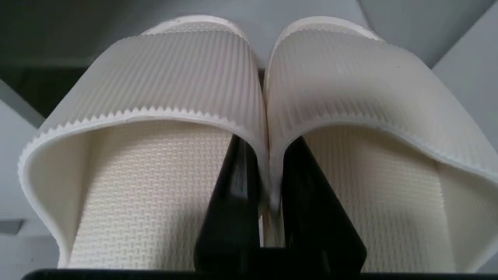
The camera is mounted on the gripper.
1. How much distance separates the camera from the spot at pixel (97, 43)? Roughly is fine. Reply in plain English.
From the viewpoint of this photo, the spot at pixel (97, 43) is 23 centimetres away.
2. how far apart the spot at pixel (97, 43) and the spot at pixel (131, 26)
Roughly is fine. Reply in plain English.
The distance from the spot at pixel (97, 43) to the spot at pixel (131, 26) is 3 centimetres.
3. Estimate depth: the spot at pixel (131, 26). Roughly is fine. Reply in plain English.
In this image, the depth of the spot at pixel (131, 26) is roughly 23 centimetres.
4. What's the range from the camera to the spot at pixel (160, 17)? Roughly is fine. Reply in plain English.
The camera sees the spot at pixel (160, 17) at a depth of 23 centimetres.
